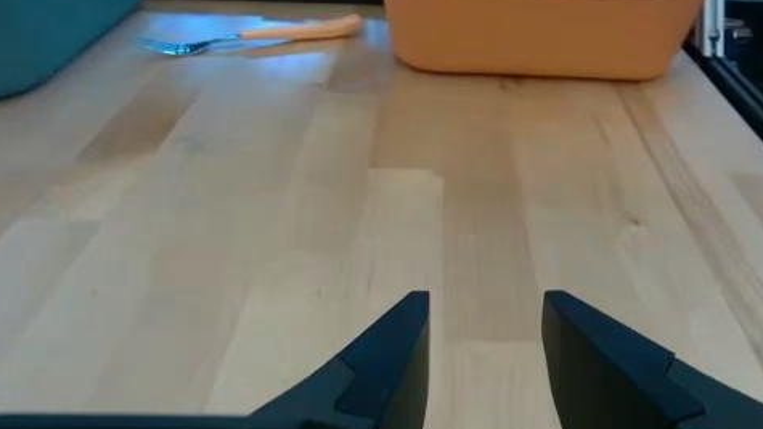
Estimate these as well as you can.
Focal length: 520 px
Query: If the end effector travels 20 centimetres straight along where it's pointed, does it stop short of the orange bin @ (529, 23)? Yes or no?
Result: Yes
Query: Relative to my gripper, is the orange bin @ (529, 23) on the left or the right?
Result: Right
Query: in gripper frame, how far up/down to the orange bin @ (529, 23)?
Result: Up 6.2 centimetres
